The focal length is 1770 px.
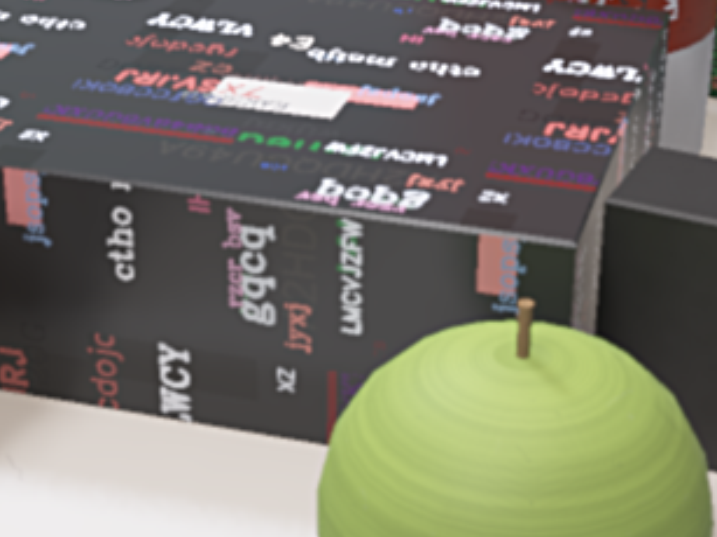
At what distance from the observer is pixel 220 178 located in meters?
0.378

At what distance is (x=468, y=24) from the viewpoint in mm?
464

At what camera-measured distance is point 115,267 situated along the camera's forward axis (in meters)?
0.387

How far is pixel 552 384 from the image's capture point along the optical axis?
0.295 meters
